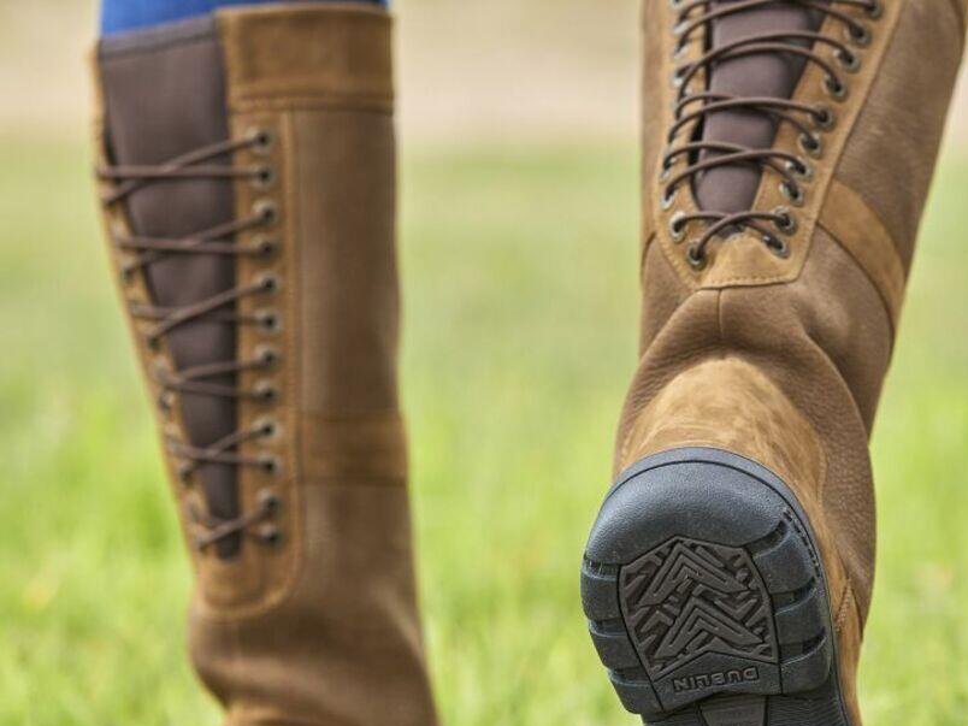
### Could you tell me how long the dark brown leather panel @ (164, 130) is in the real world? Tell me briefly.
close to 22.6 centimetres

